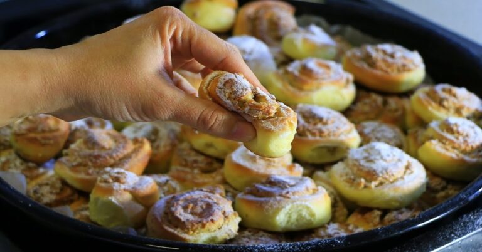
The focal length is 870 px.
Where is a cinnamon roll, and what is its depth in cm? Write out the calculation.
Pixel: (253, 111)
Endpoints: (210, 73), (290, 146)
Apparent size = sqrt((290 - 210)^2 + (146 - 73)^2) = 108 px
True size: about 6.2 cm
Depth = focal length * true size / apparent size = 870 * 6.2 / 108 = 49.9 cm
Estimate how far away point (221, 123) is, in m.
0.486
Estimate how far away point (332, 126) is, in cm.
62.8
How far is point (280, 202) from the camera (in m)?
0.544
